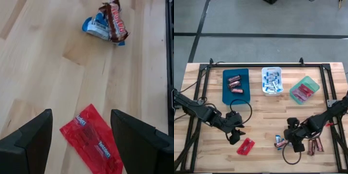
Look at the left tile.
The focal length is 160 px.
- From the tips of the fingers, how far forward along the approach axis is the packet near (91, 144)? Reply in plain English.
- 3.3 in in the pointing direction.
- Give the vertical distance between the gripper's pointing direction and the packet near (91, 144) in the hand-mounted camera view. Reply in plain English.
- 3.7 in down in the wrist view.
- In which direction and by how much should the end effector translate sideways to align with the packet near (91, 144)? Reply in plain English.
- 0.9 in right.
